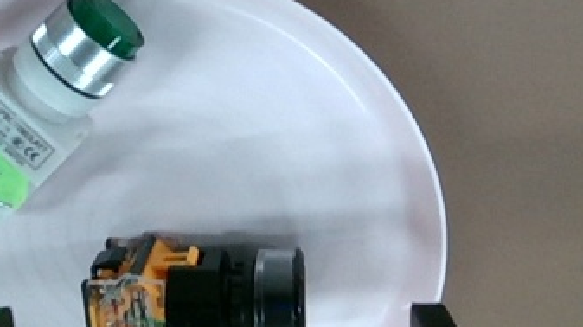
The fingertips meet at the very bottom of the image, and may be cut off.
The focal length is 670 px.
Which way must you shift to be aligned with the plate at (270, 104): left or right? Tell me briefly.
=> The plate at (270, 104) is positioned to the gripper's right.
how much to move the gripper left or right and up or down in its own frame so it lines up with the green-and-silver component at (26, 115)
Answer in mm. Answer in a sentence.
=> It's 52 millimetres left and 46 millimetres up in the gripper's frame.
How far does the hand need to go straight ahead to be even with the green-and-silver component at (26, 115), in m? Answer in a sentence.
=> To be level with the green-and-silver component at (26, 115), the gripper must still advance 0.027 metres.
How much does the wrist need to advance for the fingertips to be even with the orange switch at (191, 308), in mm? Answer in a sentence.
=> Moving straight along its axis, the tool tip reaches the level of the orange switch at (191, 308) after 32 millimetres.
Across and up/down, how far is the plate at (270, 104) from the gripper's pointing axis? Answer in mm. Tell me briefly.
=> Shift 16 millimetres right and 44 millimetres up.
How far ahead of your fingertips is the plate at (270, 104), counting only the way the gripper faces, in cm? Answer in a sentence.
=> For the fingertips to be even with the plate at (270, 104), the arm must advance 5.3 centimetres.
